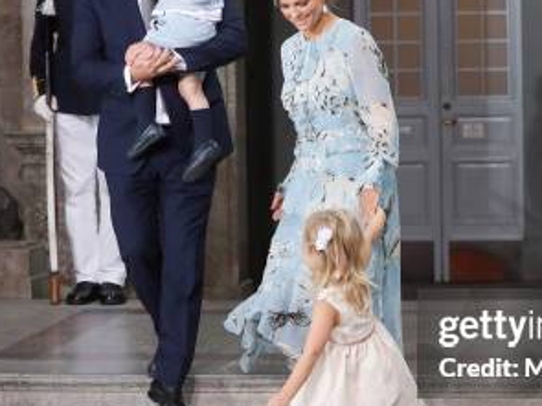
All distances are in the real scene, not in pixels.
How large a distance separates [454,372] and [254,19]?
9238 millimetres

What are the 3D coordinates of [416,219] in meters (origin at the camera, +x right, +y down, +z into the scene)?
(1.03, 0.12, 26.76)

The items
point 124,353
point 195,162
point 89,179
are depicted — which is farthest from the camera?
point 89,179

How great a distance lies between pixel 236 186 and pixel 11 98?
2.12m

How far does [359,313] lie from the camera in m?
13.1

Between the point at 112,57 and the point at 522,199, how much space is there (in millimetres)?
11909

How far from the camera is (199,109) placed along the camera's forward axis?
48.0 ft

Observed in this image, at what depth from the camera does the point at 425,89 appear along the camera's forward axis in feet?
87.7

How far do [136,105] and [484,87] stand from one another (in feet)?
40.1

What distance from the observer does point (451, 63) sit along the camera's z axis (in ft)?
87.4

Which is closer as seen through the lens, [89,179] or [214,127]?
[214,127]

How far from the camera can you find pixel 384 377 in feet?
43.1

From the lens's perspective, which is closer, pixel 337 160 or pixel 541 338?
pixel 337 160

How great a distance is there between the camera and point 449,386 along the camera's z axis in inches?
620

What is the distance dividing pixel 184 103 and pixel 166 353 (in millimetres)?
993

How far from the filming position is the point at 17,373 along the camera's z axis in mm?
16268

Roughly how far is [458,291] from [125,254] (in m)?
10.2

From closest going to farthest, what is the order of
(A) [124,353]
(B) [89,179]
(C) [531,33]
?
(A) [124,353]
(B) [89,179]
(C) [531,33]

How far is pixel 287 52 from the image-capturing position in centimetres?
1450

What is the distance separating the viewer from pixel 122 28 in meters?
14.8

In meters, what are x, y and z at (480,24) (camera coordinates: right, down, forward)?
(1.48, -1.26, 26.62)

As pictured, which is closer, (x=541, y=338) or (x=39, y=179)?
(x=541, y=338)

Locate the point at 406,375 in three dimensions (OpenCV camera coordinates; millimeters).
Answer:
(482, 613, 13324)
